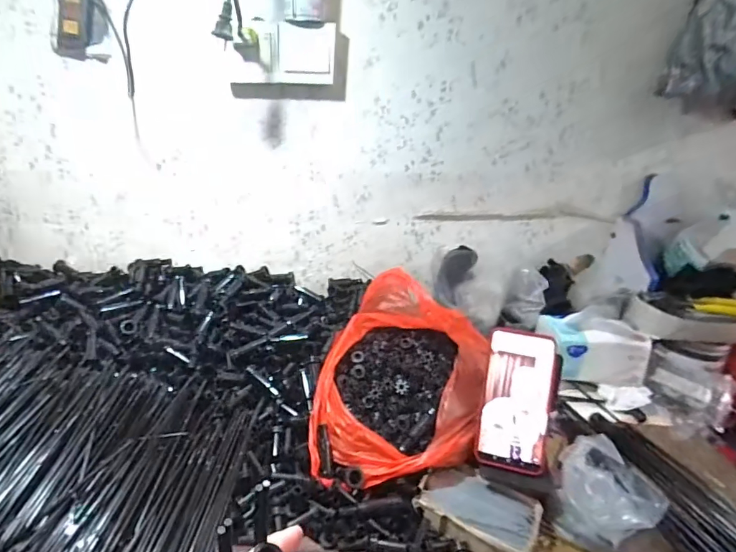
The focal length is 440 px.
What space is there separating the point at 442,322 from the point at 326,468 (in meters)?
0.244

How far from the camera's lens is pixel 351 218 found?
0.848m

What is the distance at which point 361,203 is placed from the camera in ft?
2.739

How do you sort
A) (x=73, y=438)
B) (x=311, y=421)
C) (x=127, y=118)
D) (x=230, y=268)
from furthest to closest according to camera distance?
(x=230, y=268) → (x=127, y=118) → (x=311, y=421) → (x=73, y=438)

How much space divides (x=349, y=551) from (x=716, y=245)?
2.748 feet

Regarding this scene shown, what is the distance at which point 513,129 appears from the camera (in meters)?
0.827

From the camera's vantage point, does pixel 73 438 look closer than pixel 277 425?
Yes

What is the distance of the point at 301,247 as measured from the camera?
2.835 feet

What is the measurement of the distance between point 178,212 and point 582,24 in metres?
0.757

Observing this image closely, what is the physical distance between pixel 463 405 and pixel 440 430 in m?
0.049

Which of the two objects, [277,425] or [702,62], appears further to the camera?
[702,62]

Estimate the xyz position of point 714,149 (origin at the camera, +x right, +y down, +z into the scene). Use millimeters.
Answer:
(598, -221, 849)

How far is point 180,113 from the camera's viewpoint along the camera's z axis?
0.732m

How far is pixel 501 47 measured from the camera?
758 millimetres

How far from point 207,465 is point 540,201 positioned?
733mm

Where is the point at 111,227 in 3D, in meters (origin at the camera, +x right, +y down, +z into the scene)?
(-0.494, -0.093, 0.804)

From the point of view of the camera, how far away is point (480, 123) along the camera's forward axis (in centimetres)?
81.5

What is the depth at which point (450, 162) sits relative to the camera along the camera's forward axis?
836 millimetres

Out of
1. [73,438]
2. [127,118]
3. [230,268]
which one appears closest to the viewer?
[73,438]

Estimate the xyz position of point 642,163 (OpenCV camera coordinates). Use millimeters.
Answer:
(492, -204, 870)

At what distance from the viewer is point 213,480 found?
517 mm

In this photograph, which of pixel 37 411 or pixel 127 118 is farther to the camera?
pixel 127 118

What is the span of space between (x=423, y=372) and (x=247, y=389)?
0.860ft
